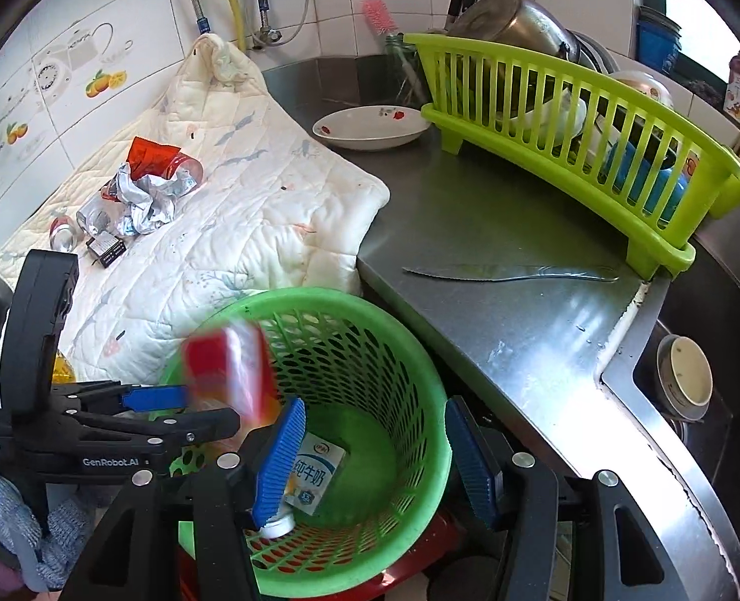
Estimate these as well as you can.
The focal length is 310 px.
Say the depth of point (396,332). A rough figure will do.
Looking through the camera, point (396,332) is about 26 cm away.

Point (286,101) — depth? A rough figure will do.
The image puts point (286,101) at a depth of 63 cm.

Which is the far one, point (466,151) or point (336,231)?
For point (466,151) versus point (336,231), the deeper object is point (466,151).

